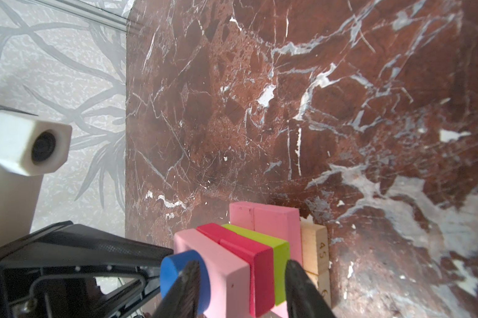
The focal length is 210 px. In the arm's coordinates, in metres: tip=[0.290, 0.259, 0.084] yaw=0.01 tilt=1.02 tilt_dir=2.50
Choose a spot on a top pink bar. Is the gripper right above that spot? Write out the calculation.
Top pink bar: at (270, 220)
Going straight down, the gripper lands at: (264, 259)
Gap right in the picture: about -0.020 m, ignoring height (the point only appears right of the landing spot because of the viewpoint)
Gap up in the picture: about 0.011 m
Picture right, in the arm's axes = (cos(yaw), sin(yaw)) = (cos(0.01), sin(0.01)) = (1.000, 0.010)
Picture up, in the arm's axes = (-sin(yaw), cos(yaw)) = (-0.010, 1.000)
Move = gap right * picture right + gap up * picture up = -0.020 * (1.000, 0.010) + 0.011 * (-0.010, 1.000) = (-0.020, 0.011) m
Goal = tip + move = (0.290, 0.259) + (-0.020, 0.011) = (0.270, 0.270) m
Distance to move = sqrt((-0.020)^2 + 0.011^2) = 0.023 m
Lined up (within 0.02 m)? 0.023 >= 0.02, so no
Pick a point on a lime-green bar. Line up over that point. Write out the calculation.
Lime-green bar: at (281, 250)
Going straight down, the gripper lands at: (264, 259)
Gap right in the picture: about -0.005 m, ignoring height (the point only appears right of the landing spot because of the viewpoint)
Gap up in the picture: about -0.001 m
Picture right, in the arm's axes = (cos(yaw), sin(yaw)) = (cos(0.01), sin(0.01)) = (1.000, 0.010)
Picture up, in the arm's axes = (-sin(yaw), cos(yaw)) = (-0.010, 1.000)
Move = gap right * picture right + gap up * picture up = -0.005 * (1.000, 0.010) + (-0.001) * (-0.010, 1.000) = (-0.005, -0.001) m
Goal = tip + move = (0.290, 0.259) + (-0.005, -0.001) = (0.285, 0.258) m
Distance to move = sqrt((-0.005)^2 + (-0.001)^2) = 0.005 m
Lined up before the move (within 0.02 m)? 0.005 < 0.02, so yes
